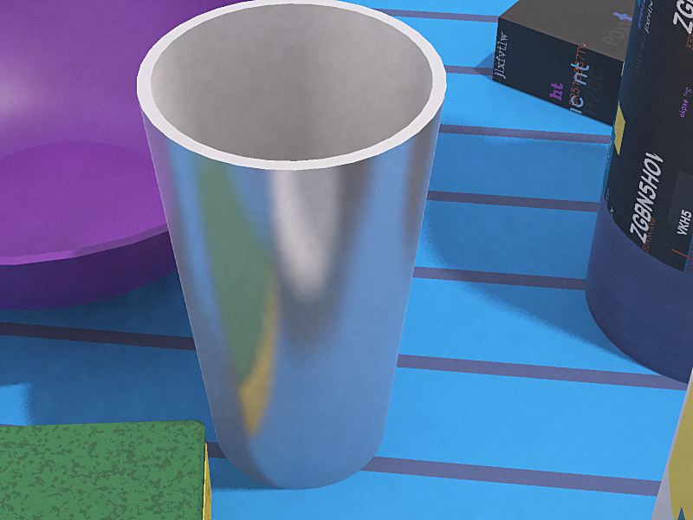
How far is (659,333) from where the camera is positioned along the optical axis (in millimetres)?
360

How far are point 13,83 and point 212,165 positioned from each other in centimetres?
21.9

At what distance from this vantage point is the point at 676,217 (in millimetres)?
334

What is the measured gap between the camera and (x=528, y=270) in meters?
0.40

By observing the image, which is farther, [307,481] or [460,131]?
[460,131]

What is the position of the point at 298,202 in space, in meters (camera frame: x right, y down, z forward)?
(-0.010, -0.012, 0.259)

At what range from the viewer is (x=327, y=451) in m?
0.33

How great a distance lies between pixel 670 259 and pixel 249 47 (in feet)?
0.42

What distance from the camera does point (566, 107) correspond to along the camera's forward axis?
1.537 ft

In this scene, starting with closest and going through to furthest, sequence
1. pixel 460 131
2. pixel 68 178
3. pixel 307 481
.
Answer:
pixel 307 481
pixel 68 178
pixel 460 131

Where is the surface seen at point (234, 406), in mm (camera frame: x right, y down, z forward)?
(-28, 37, 318)

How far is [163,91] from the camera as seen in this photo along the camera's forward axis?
0.943 feet

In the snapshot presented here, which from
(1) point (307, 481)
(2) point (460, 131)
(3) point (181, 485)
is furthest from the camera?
(2) point (460, 131)

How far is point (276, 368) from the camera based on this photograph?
299 millimetres

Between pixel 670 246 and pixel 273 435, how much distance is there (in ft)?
0.39

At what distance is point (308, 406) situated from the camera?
310mm

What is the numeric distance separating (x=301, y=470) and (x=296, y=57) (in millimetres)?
106

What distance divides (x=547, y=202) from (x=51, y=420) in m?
0.18

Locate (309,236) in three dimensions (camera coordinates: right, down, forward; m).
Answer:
(-0.008, -0.005, 0.267)

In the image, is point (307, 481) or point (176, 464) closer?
point (176, 464)

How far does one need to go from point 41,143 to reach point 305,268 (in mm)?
201

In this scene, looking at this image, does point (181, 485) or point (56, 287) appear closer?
point (181, 485)

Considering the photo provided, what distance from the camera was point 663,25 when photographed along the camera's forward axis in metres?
0.31
